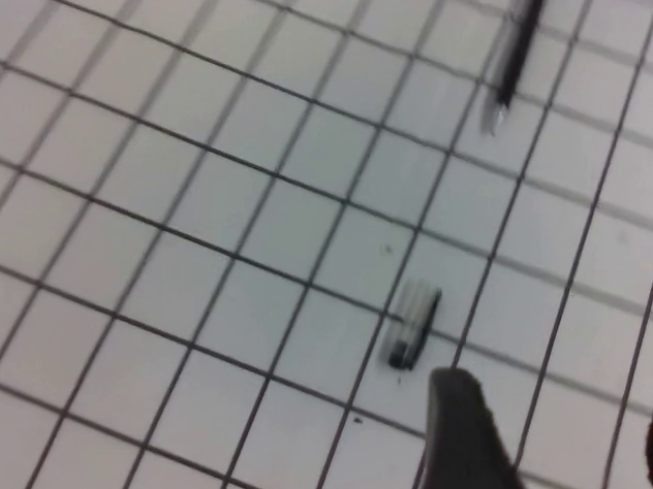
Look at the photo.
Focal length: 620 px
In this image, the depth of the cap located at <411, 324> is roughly 12.8 inches.
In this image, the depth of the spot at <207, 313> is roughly 13.0 inches.
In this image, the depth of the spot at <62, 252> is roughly 13.4 inches.
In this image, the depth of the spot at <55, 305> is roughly 13.0 inches.
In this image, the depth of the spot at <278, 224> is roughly 13.6 inches.
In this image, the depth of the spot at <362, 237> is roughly 13.5 inches.
